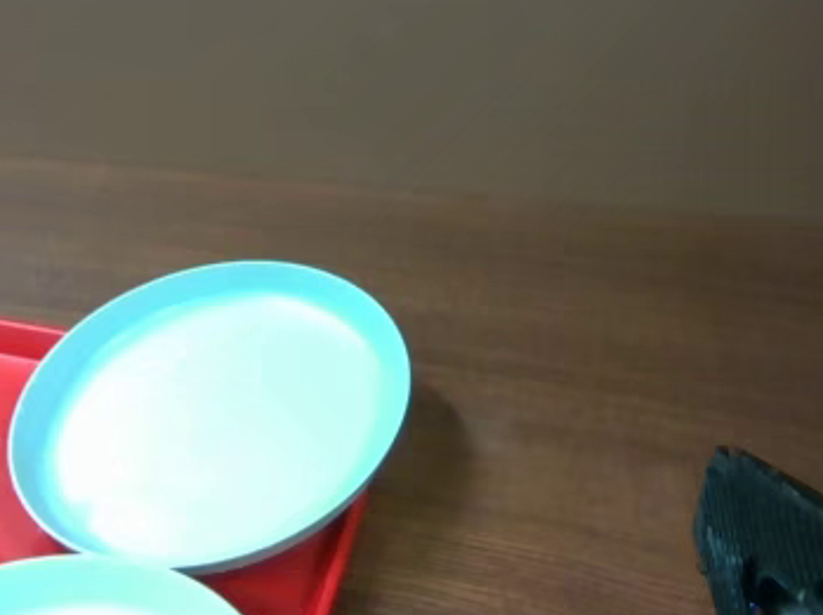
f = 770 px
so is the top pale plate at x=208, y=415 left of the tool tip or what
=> yes
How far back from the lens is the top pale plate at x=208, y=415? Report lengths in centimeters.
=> 37.3 cm
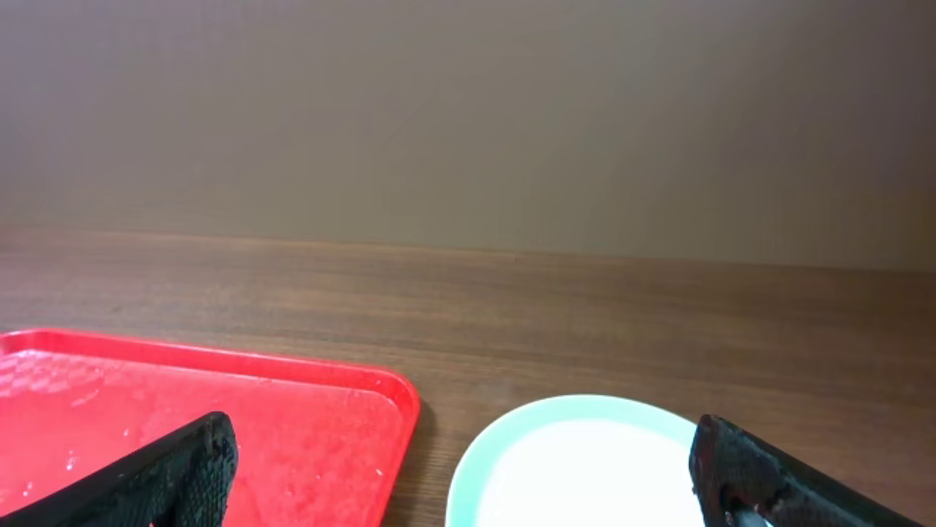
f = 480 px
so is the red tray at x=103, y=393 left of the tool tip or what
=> yes
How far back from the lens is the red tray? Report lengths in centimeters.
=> 37.5 cm
